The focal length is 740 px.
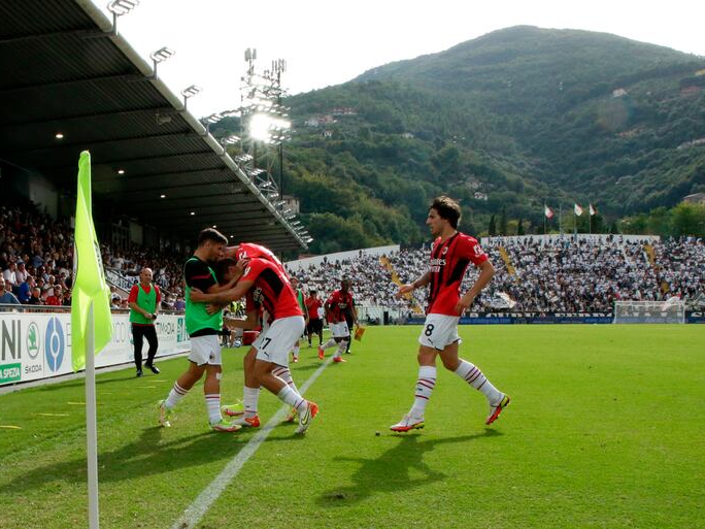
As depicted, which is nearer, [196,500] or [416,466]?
[196,500]

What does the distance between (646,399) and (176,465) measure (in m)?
6.42

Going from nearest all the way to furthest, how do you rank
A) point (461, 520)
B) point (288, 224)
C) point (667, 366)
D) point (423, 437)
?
point (461, 520), point (423, 437), point (667, 366), point (288, 224)

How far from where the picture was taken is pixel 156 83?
18.7 metres

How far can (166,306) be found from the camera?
29944 mm

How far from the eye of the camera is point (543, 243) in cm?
7290

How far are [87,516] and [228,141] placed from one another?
28.7m

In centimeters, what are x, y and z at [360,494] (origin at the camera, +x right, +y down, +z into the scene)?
(5, 148, 475)

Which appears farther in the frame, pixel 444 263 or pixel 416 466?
pixel 444 263

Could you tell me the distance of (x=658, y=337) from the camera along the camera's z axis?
91.7ft

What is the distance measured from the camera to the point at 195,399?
33.1 feet

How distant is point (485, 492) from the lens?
4.80 m

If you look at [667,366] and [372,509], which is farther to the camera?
[667,366]

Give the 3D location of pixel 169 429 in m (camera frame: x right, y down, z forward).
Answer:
(-1.86, 1.68, 7.49)

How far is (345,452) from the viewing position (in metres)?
6.13

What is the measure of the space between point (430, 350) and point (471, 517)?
9.83 ft

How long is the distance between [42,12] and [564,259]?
5951 cm

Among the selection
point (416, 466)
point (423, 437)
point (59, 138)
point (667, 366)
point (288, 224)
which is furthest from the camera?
point (288, 224)

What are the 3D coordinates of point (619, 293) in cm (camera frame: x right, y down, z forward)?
(2199, 238, 6113)

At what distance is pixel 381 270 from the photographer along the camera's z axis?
68.7 m

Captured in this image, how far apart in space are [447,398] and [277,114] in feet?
156

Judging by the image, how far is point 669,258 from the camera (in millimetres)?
67095

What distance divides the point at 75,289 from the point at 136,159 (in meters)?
26.1
